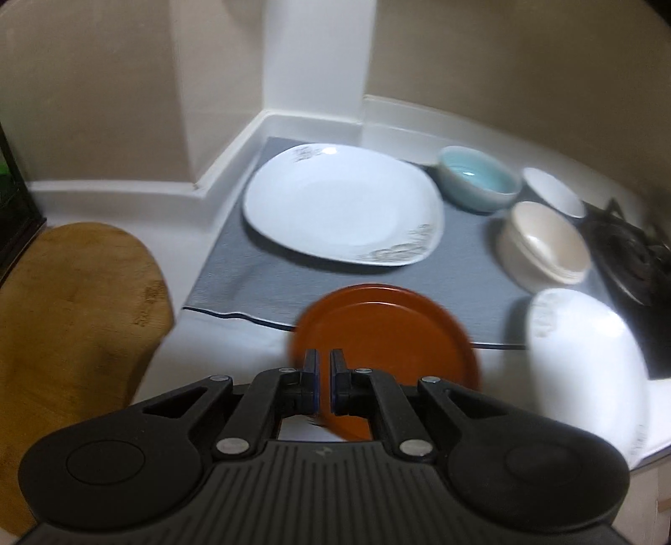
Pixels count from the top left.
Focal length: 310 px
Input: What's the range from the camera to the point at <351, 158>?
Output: 392 millimeters.
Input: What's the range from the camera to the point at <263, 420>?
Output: 71 millimeters.
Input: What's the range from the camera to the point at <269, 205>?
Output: 321 millimeters.
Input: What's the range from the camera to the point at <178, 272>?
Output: 275 millimeters.
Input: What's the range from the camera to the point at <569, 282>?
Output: 266 millimeters.
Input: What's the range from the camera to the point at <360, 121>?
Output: 423 millimeters.
